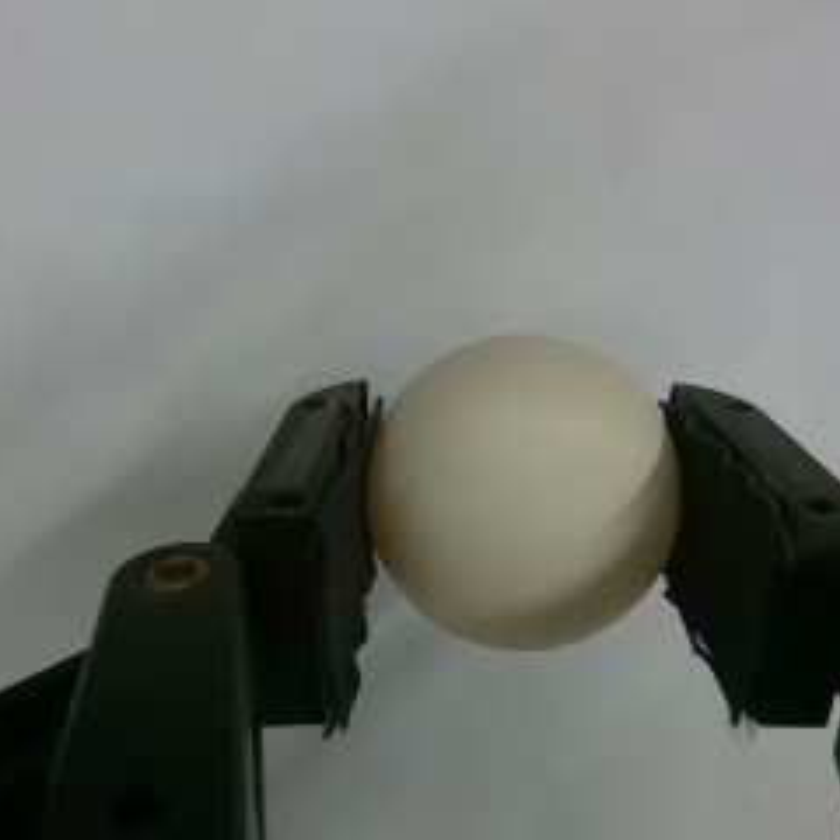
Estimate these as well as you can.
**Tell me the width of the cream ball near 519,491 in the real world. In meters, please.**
About 0.037 meters

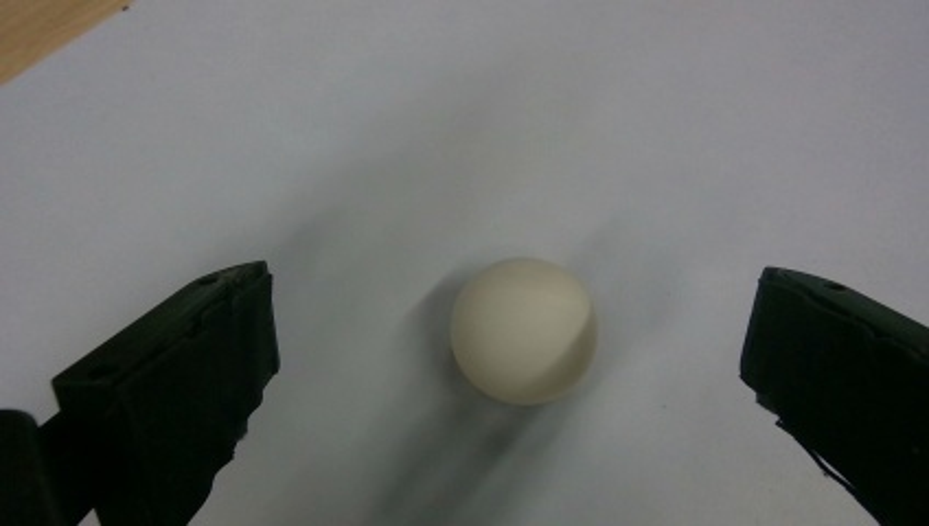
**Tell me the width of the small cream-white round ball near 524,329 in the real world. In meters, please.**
About 0.038 meters

